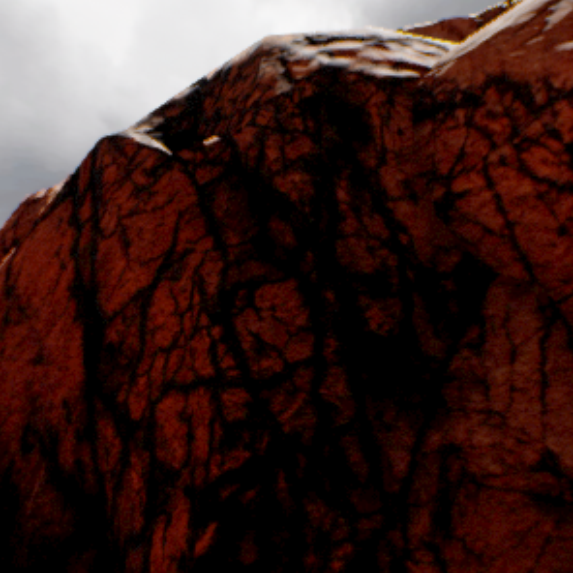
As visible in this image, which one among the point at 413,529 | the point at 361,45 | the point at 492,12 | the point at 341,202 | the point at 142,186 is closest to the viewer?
the point at 413,529

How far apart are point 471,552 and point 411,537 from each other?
30.1 inches

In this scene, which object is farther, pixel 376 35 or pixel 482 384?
pixel 376 35

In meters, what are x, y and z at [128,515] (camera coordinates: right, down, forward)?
(-2.51, 3.63, 9.17)

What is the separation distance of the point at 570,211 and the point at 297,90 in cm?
556

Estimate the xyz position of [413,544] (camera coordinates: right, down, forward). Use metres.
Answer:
(1.65, 3.40, 7.82)

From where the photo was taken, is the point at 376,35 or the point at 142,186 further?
the point at 376,35

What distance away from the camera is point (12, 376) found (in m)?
13.0

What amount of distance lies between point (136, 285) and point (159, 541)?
4632 millimetres

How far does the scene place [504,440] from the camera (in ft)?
28.3

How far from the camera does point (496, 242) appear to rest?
1051cm

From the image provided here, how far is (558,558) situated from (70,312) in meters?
9.60

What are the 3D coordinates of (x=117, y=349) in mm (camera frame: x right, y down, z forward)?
(-3085, 1166, 10948)

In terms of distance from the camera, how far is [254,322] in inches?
383

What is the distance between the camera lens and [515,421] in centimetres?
878

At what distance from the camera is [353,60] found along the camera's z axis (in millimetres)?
13207

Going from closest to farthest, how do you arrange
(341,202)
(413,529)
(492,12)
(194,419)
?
(413,529) → (194,419) → (341,202) → (492,12)

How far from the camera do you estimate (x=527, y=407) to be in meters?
8.86

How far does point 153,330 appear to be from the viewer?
10.4 meters

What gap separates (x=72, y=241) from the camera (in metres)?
13.3

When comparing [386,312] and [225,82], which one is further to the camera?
[225,82]

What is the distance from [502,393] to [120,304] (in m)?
6.65

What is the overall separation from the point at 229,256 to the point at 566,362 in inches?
214
